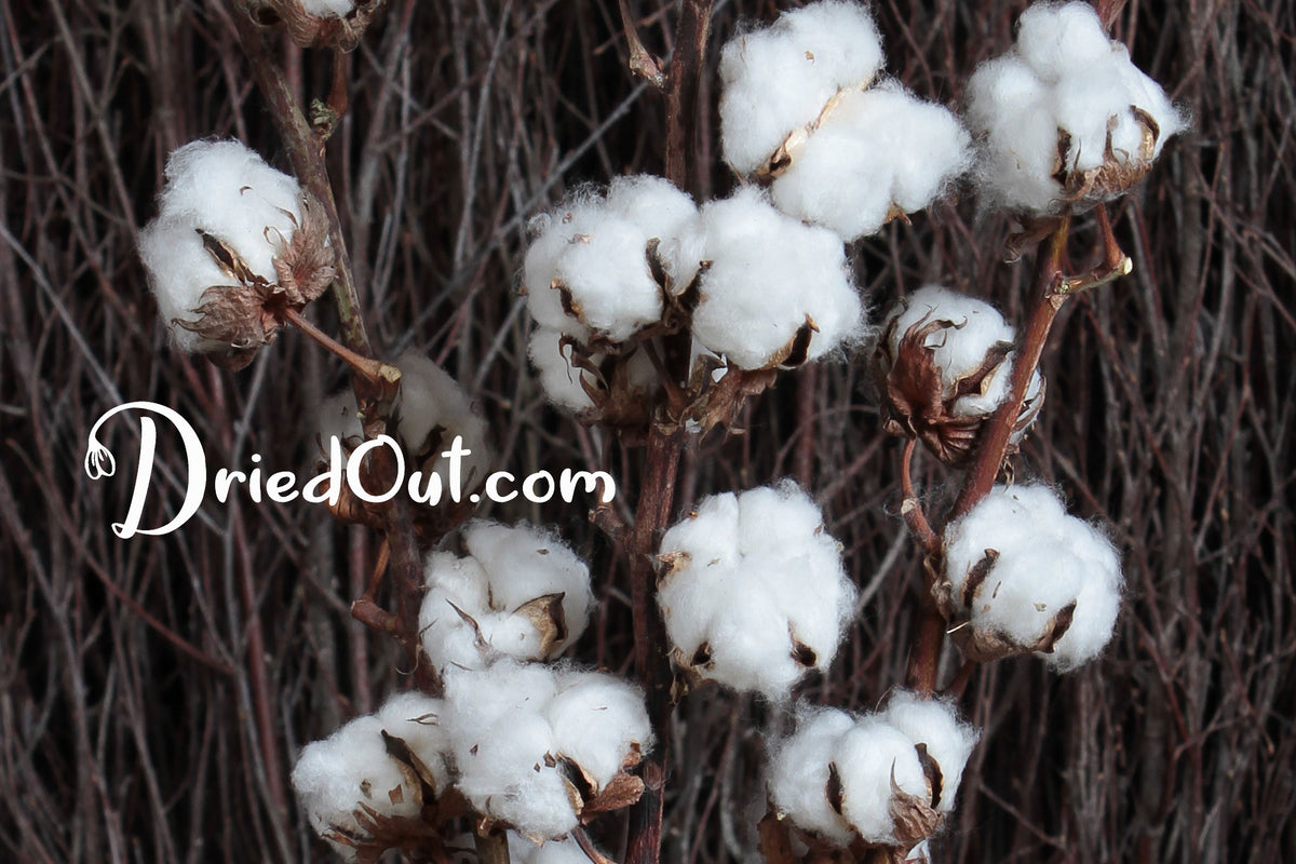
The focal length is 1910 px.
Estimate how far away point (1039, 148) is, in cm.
59.4
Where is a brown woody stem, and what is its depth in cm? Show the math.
Position in the image: (994, 446)
Edge pixels: (913, 687), (1068, 216)
Size in pixels = √((1068 - 913)² + (687 - 216)²) = 496 px
Actual size ≈ 16.3 cm
Depth = focal length · actual size / size in pixels = 1910 · 16.3 / 496 = 62.8 cm
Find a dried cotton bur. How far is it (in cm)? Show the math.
Position in the image: (231, 251)
Edge pixels: (228, 142), (235, 367)
Size in pixels = √((235 - 228)² + (367 - 142)²) = 225 px
Actual size ≈ 6.8 cm
Depth = focal length · actual size / size in pixels = 1910 · 6.8 / 225 = 57.7 cm
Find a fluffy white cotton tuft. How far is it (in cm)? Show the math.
Position in the image: (756, 590)
Edge pixels: (747, 491), (766, 696)
Size in pixels = √((766 - 747)² + (696 - 491)²) = 206 px
Actual size ≈ 6.3 cm
Depth = focal length · actual size / size in pixels = 1910 · 6.3 / 206 = 58.4 cm
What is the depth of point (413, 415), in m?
0.640
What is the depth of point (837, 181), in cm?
56.8
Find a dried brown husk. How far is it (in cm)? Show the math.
Position in the image: (931, 394)
Edge pixels: (877, 348), (1013, 448)
Size in pixels = √((1013 - 877)² + (448 - 348)²) = 169 px
Actual size ≈ 5.6 cm
Depth = focal length · actual size / size in pixels = 1910 · 5.6 / 169 = 63.3 cm
